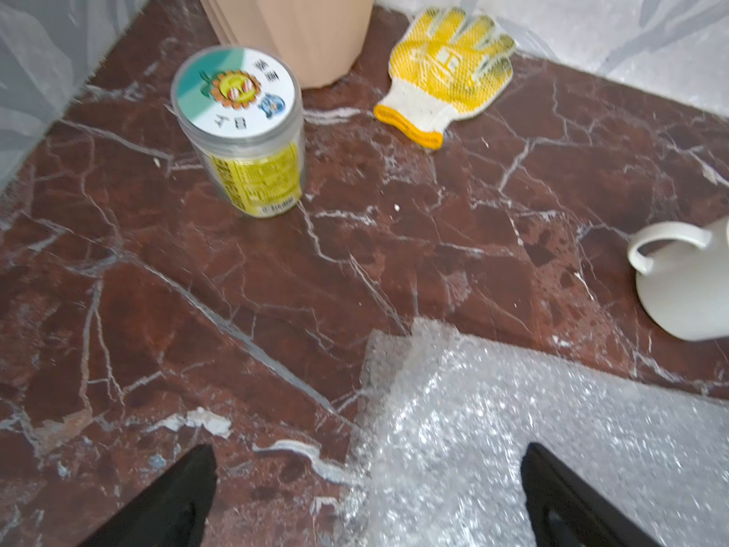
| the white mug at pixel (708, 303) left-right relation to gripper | Right. |
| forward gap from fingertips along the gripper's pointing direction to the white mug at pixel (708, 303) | 6 inches. |
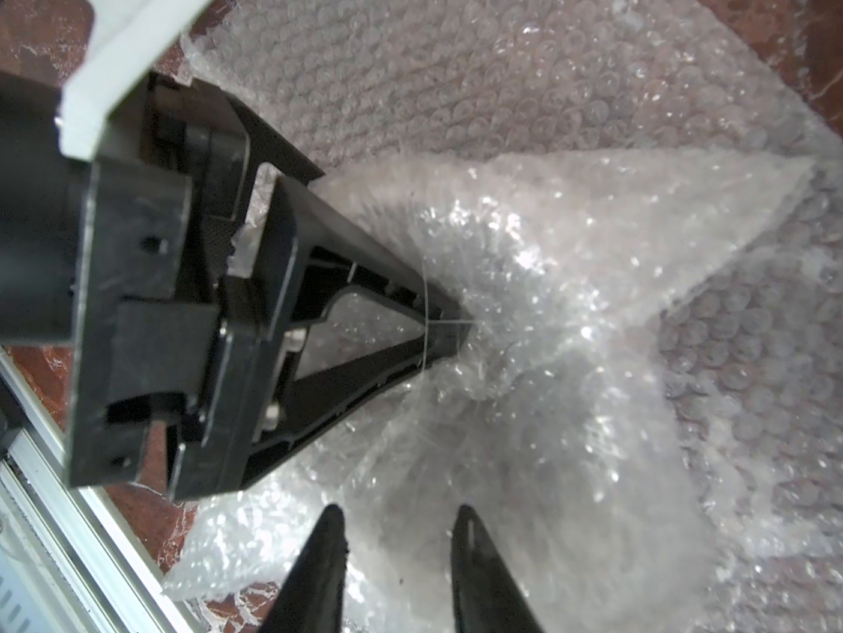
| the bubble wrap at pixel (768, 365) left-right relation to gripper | Right. |
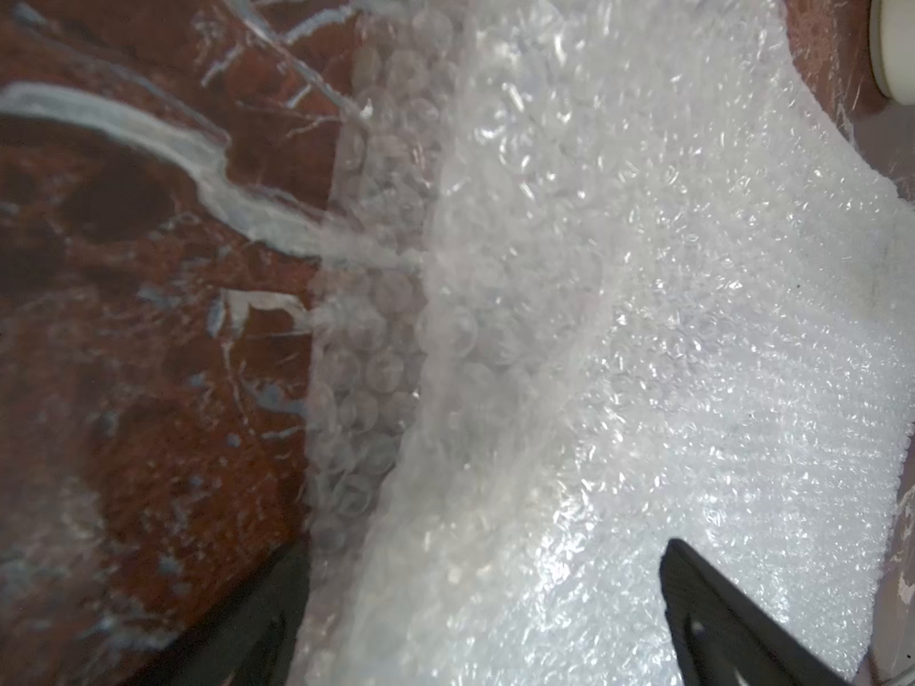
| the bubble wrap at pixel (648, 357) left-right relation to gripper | Right. |
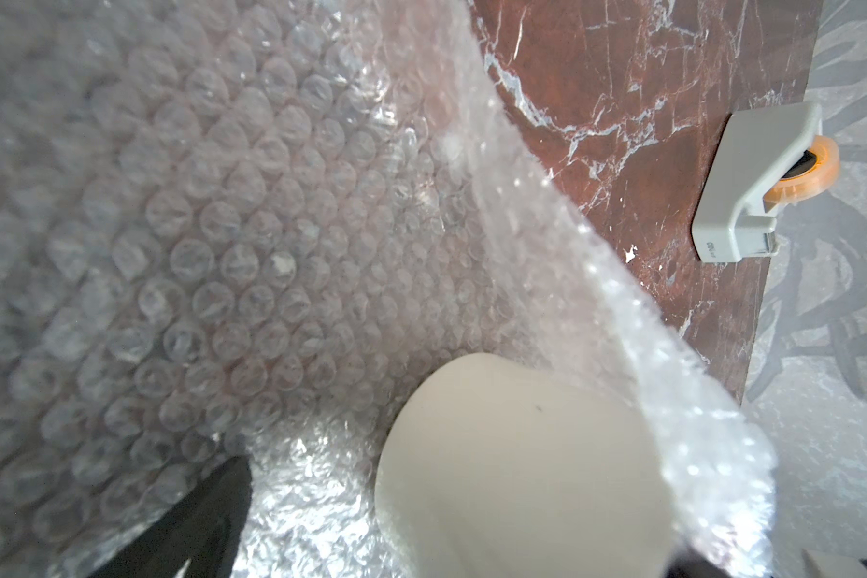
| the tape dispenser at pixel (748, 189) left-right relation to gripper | Right. |
